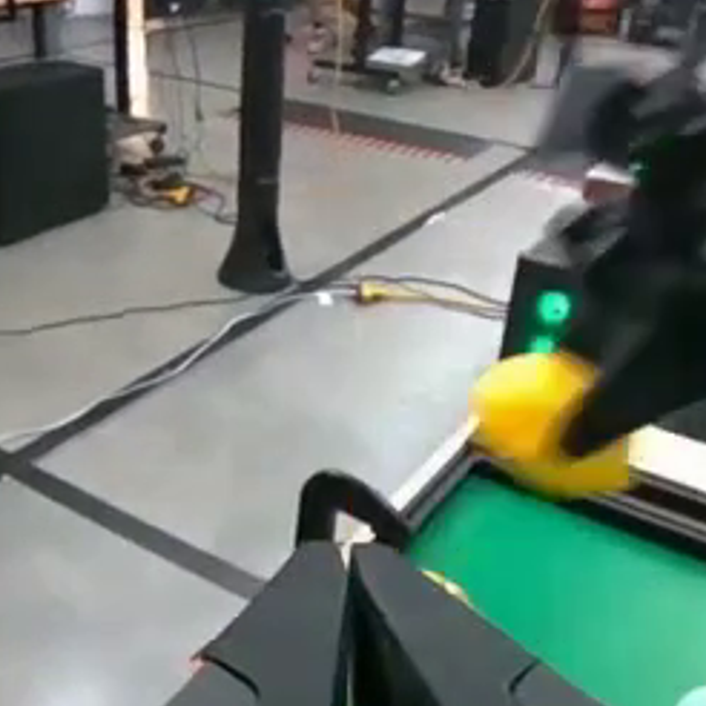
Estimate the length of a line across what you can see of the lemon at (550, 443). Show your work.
Real span ≈ 5.9 cm
Edge pixels: (544, 355), (554, 495)
Span in pixels = √((554 − 544)² + (495 − 355)²) = 140 px
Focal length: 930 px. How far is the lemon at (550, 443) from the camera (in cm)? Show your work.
Depth = focal length × real span / span in pixels = 930 × 5.9 / 140 = 39.2 cm
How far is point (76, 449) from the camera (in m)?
2.353
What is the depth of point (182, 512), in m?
2.145
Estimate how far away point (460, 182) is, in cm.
432.1
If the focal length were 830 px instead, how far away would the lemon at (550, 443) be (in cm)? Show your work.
Depth = focal length × real span / span in pixels = 830 × 5.9 / 140 = 35.0 cm
